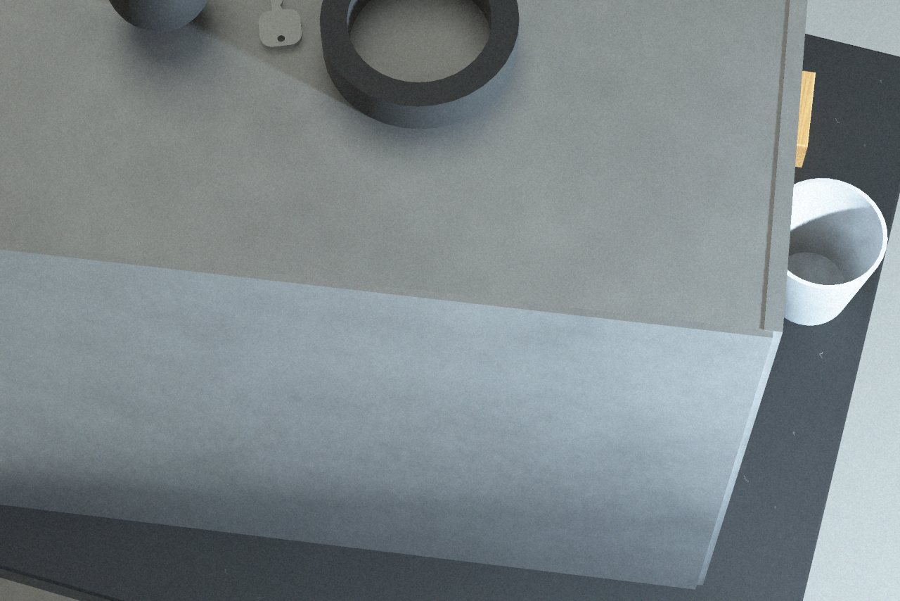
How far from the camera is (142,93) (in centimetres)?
115.4

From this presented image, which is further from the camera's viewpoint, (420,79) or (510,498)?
(510,498)

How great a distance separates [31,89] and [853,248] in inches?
25.43

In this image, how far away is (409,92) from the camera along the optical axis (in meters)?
1.124

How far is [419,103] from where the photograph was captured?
112.1 cm

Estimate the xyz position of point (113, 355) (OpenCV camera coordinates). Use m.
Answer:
(-0.190, 0.031, 1.230)

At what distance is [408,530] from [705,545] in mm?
198

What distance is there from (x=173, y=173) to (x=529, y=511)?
1.224 feet

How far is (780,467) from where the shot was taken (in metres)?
1.521

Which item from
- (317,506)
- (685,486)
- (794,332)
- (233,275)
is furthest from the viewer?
(794,332)

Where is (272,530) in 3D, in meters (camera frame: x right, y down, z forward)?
(-0.121, 0.157, 1.489)

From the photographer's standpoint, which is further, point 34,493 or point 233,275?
point 34,493

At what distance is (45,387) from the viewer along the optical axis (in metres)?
1.293

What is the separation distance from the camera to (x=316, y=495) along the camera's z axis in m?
1.409

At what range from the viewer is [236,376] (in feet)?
4.053

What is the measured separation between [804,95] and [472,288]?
576 mm

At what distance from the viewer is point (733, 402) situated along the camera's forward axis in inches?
46.27

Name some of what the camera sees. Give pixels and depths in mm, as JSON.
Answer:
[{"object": "cup", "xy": [830, 248], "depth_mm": 1572}]
